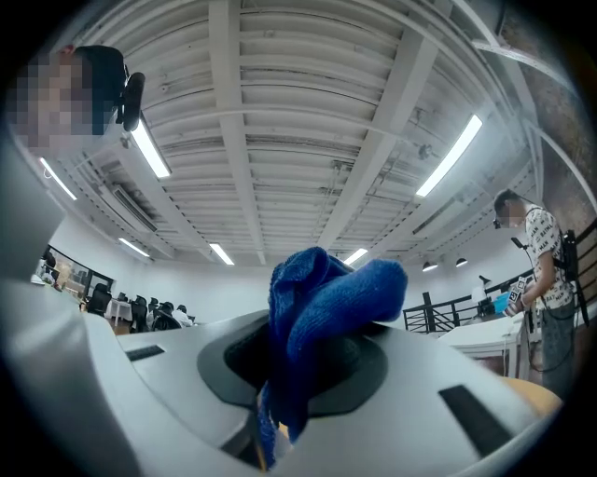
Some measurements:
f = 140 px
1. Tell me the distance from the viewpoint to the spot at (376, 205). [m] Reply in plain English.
Its depth is about 2.47m.
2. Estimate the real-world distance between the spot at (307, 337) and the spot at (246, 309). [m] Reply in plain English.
About 4.33m apart.
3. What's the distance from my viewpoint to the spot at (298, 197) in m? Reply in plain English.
It's roughly 2.30m from the lens.
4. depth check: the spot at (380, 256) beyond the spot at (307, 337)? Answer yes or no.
Yes.
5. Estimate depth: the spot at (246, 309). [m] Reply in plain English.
That's 3.63m.
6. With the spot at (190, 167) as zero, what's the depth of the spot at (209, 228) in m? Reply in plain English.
1.46m farther.
